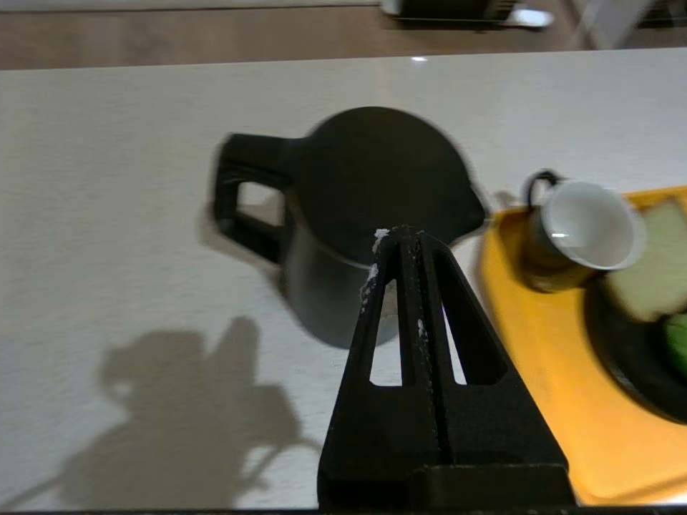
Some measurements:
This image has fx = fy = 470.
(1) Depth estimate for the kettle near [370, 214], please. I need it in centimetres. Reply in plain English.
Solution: The kettle near [370, 214] is at a depth of 28.6 cm.
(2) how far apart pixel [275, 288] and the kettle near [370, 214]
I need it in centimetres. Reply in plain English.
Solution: A string stretched from pixel [275, 288] to the kettle near [370, 214] would measure 19.7 cm.
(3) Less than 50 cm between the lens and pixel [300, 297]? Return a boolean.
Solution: True
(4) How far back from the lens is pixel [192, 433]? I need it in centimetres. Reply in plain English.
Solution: The camera sees pixel [192, 433] at a depth of 39.8 cm.
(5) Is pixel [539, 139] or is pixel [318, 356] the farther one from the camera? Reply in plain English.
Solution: Depth comparison of pixel [539, 139] and pixel [318, 356]: the farther is pixel [539, 139].
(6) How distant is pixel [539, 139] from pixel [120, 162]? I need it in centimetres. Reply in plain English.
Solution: From pixel [120, 162] to pixel [539, 139] it is 48.0 cm.
